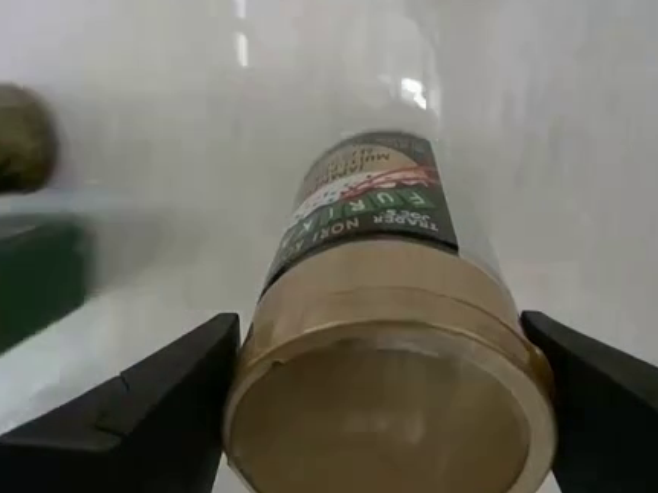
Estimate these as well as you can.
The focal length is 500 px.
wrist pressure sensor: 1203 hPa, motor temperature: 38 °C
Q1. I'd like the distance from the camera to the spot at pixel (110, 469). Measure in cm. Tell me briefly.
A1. The estimated depth of the spot at pixel (110, 469) from the camera is 5.7 cm.

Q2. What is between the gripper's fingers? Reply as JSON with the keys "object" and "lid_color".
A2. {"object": "seasoning jar", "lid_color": "tan"}

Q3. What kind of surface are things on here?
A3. They are on a shiny, whitish surface that reflects the light.

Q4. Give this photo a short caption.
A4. Wrist camera view above a pale surface

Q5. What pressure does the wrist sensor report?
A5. 1203 hPa

